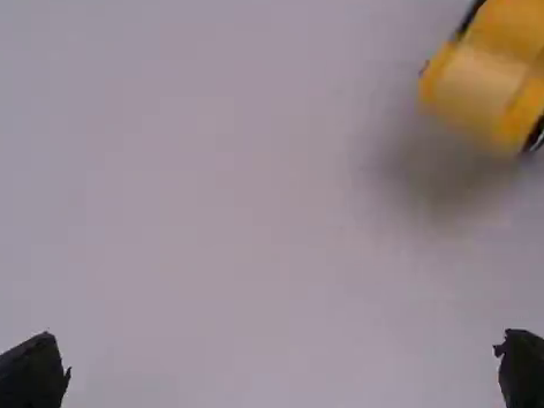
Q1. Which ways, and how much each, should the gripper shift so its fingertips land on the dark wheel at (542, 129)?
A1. 11 centimeters right, 1 centimeter up and 11 centimeters forward

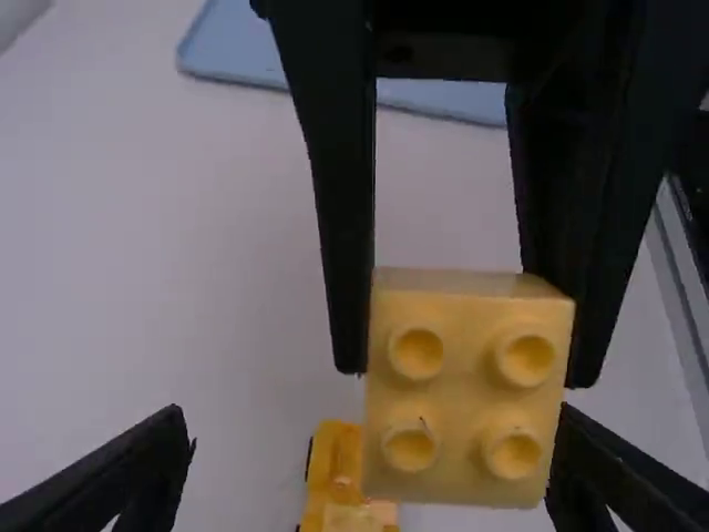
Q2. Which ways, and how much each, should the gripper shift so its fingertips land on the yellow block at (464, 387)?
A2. 1 centimeter right, 3 centimeters up and 2 centimeters back

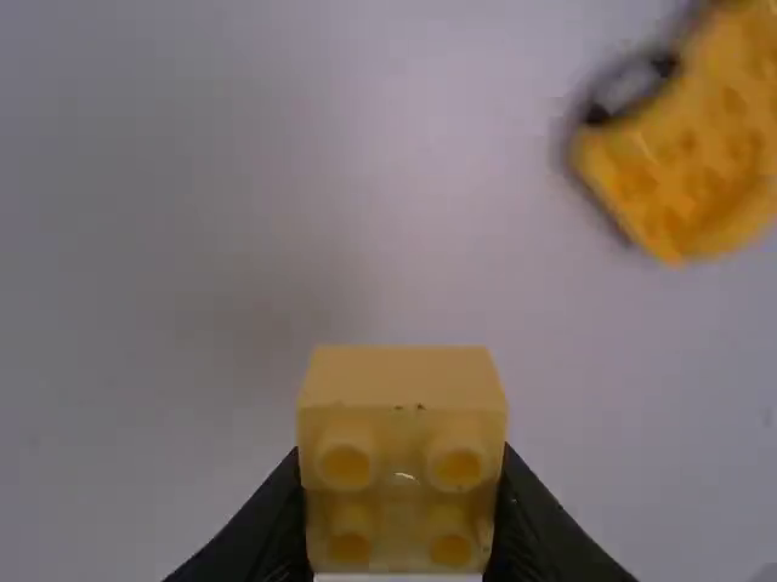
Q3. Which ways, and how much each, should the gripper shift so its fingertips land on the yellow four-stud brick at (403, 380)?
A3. 0 centimeters right, 2 centimeters up and 0 centimeters back

